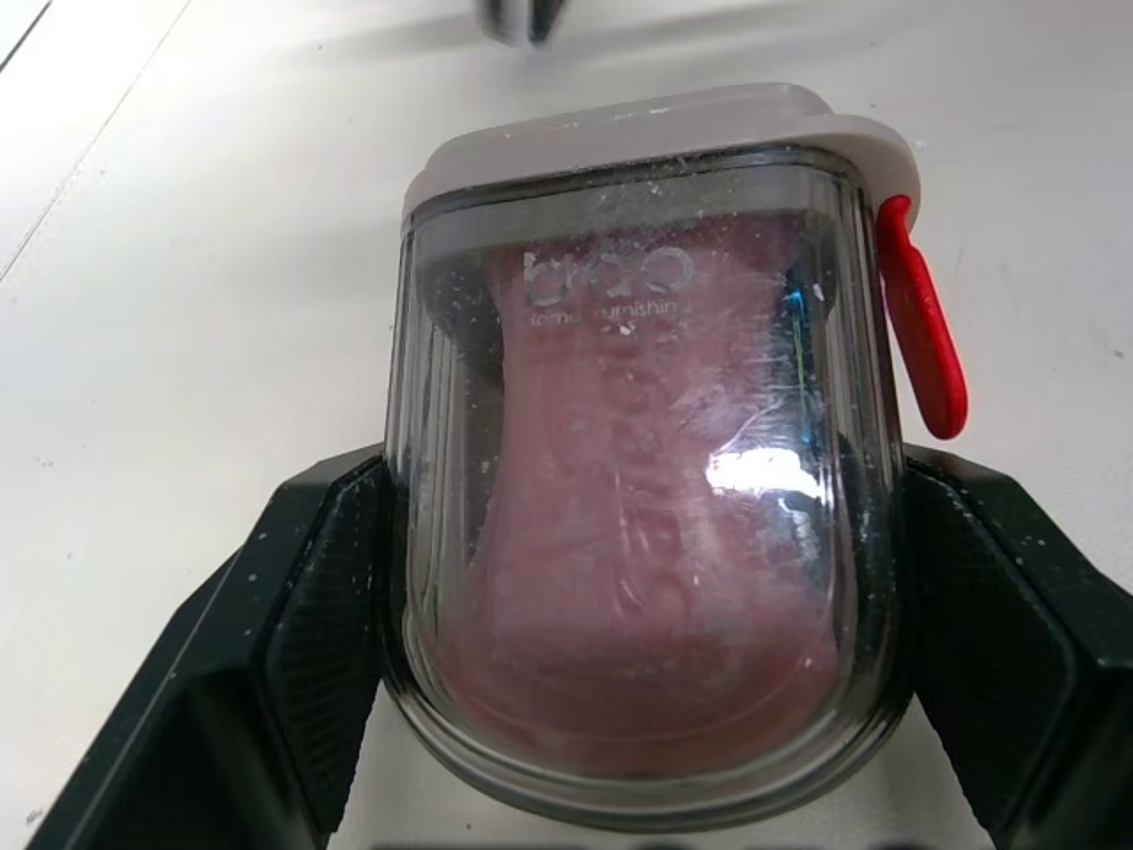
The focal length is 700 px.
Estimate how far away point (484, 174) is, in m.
0.090
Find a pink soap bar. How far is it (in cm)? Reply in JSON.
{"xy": [639, 629], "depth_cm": 6.8}
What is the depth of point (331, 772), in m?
0.072
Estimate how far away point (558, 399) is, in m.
0.081
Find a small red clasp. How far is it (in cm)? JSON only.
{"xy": [910, 293], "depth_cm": 9.1}
